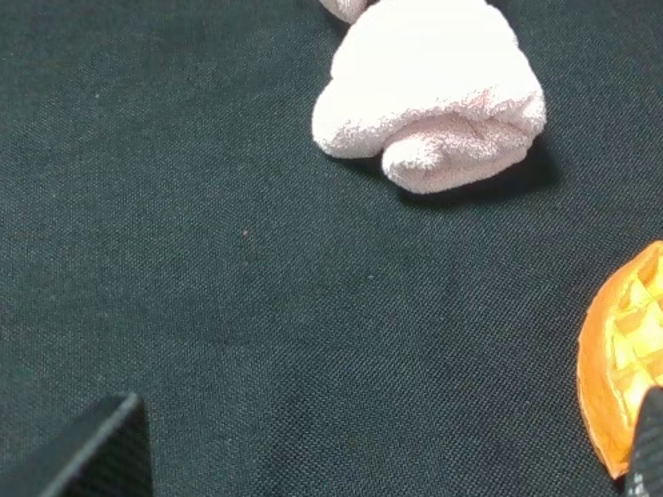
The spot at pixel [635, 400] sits 320 mm from the camera.
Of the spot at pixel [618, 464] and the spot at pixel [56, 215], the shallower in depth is the spot at pixel [618, 464].
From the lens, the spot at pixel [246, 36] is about 460 mm away.
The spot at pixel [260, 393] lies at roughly 352 mm from the camera.
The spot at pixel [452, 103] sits 358 mm from the camera.
